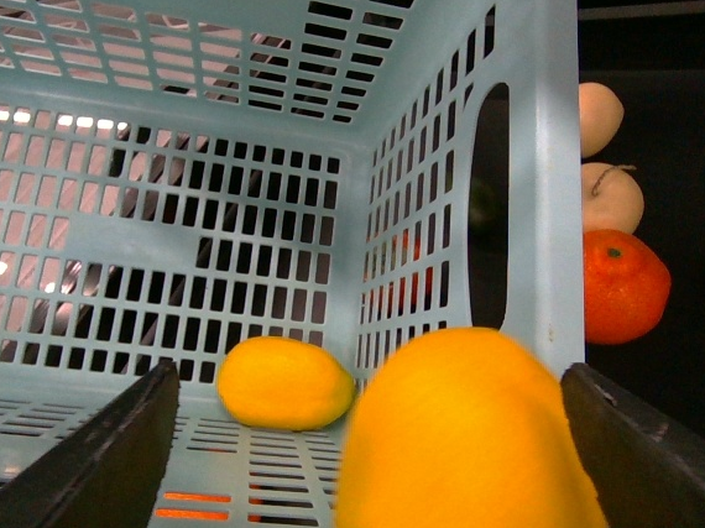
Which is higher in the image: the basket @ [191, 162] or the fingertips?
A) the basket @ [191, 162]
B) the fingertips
A
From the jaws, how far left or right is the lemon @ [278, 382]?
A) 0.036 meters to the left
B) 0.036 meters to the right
A
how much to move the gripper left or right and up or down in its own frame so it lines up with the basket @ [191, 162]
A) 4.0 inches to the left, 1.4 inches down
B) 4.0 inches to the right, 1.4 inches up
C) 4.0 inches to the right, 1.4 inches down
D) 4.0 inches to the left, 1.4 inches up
A
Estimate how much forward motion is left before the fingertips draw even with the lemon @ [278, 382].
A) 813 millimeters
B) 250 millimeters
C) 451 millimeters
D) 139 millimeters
D
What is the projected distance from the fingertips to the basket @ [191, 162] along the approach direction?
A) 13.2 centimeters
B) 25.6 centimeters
B
